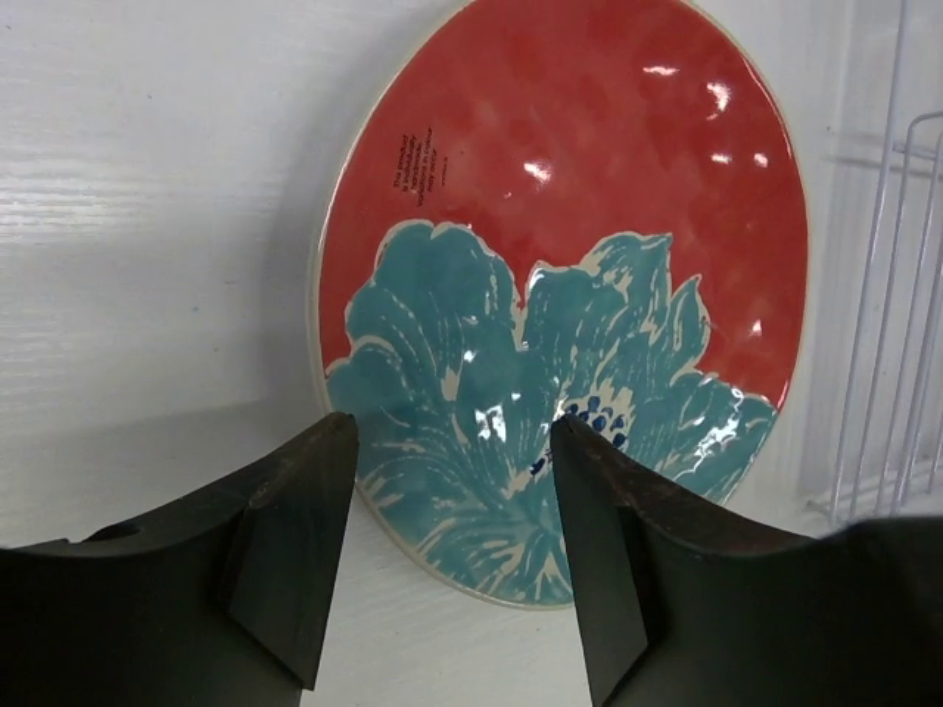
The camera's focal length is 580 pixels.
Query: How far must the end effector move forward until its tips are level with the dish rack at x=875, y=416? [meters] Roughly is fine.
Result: 0.11 meters
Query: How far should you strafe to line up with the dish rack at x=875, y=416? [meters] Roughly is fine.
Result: right by 0.25 meters
